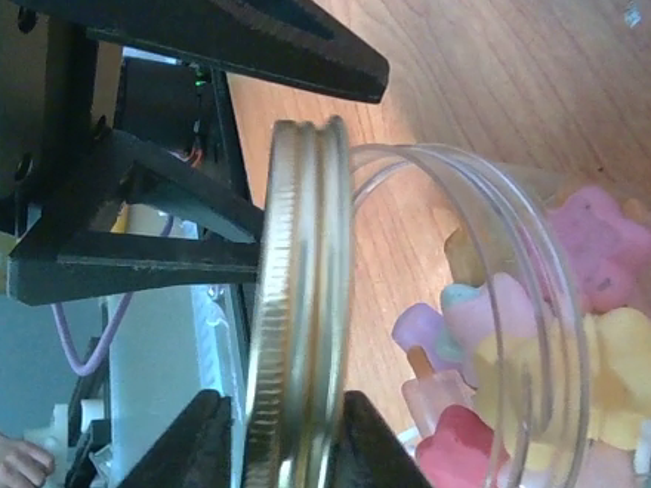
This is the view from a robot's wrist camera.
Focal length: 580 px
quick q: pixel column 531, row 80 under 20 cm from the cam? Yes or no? yes
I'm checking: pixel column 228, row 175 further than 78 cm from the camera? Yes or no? no
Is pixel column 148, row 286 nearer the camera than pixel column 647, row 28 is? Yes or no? no
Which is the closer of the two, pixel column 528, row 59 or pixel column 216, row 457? pixel column 216, row 457
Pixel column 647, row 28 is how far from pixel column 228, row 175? about 26 cm
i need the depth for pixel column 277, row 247 about 8 cm
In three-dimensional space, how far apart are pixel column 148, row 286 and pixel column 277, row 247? about 9 cm
